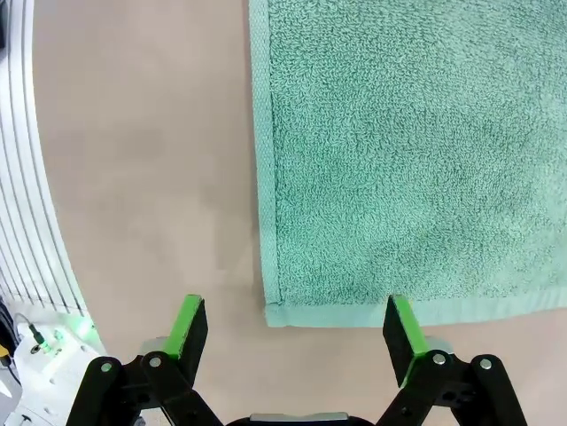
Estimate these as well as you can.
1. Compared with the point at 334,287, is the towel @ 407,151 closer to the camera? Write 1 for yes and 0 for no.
1
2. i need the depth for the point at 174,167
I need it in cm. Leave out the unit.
13.9
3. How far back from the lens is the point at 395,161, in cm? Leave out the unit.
13.0
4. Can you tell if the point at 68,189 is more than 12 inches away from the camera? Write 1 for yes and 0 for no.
0
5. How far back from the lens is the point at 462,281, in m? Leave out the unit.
0.152
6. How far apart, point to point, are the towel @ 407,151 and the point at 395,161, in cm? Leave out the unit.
0.7
